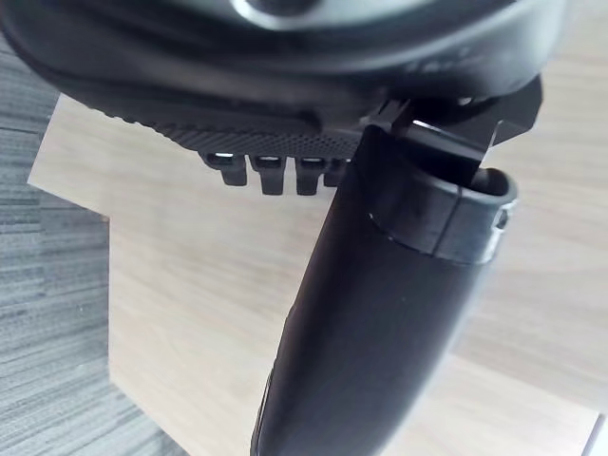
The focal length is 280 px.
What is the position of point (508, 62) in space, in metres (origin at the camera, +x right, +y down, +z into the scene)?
(0.031, -0.029, 0.045)

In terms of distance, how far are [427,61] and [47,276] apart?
2.623 ft

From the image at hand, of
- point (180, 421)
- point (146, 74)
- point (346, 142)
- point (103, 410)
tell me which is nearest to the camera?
point (146, 74)

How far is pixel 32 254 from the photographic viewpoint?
0.56m

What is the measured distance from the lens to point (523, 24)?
1.55 inches

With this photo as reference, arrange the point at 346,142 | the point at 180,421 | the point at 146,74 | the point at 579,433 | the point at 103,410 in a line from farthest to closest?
the point at 103,410 > the point at 180,421 > the point at 579,433 > the point at 346,142 > the point at 146,74

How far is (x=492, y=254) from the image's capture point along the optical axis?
0.05 m

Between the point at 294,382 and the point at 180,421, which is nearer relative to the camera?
the point at 294,382

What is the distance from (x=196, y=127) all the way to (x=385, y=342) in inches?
2.56

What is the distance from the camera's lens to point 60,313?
2.043 ft

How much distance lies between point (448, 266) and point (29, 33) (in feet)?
0.24

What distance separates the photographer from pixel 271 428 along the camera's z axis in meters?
0.07

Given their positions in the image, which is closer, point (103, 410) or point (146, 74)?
point (146, 74)

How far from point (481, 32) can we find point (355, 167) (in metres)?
0.03

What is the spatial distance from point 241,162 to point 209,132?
6.5 cm

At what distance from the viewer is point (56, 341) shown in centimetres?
62.8

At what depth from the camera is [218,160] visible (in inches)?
5.12

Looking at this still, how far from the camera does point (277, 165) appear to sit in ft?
0.42

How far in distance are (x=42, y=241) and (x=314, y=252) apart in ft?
2.46

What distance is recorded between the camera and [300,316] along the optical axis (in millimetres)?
62

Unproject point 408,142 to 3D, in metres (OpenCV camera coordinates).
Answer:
(0.017, -0.019, 0.053)

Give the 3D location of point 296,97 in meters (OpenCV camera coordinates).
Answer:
(-0.003, -0.025, 0.049)

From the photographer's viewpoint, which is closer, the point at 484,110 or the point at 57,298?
the point at 484,110
